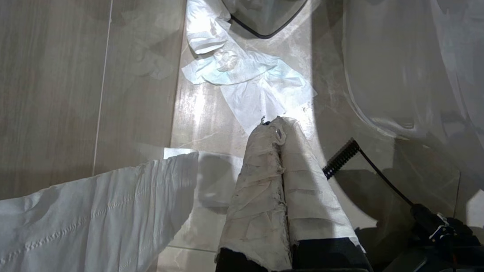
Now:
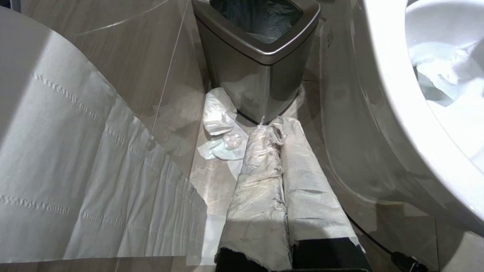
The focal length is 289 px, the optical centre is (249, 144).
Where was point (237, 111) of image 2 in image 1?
[231, 17]
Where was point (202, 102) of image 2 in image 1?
[183, 4]
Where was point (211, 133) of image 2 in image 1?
[197, 51]
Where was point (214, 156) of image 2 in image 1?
[203, 80]
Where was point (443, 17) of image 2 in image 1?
out of view
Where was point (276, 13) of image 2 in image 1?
out of view
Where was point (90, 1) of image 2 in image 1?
out of view
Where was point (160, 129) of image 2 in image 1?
[117, 63]
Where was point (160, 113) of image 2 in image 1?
[112, 40]
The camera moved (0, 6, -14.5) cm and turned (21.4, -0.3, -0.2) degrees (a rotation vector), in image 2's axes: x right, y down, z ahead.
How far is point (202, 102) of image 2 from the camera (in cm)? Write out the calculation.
Match in image 1: (183, 4)
Lens distortion: small
Corrected for the turn = (183, 4) rotated by (-21.4, 0.3, 0.2) degrees = (191, 121)
Parallax in y = 121 - 102 = 19 px
Pixels from centre = 121 - 144 = -23 px
Depth = (focal length × move down - pixels from centre × move ahead) / parallax = (289 × 6 - (-23) × (-14.5)) / 19 = (1734 - 333.5) / 19 = 1400.5 / 19 = 73.7 cm
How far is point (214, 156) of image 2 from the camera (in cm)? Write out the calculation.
Match in image 1: (203, 80)
Lens distortion: small
Corrected for the turn = (203, 80) rotated by (-21.4, 0.3, 0.2) degrees = (205, 189)
Parallax in y = 189 - 156 = 33 px
Pixels from centre = 189 - 144 = 45 px
Depth = (focal length × move down - pixels from centre × move ahead) / parallax = (289 × 6 - 45 × (-14.5)) / 33 = (1734 - (-652.5)) / 33 = 2386.5 / 33 = 72.3 cm
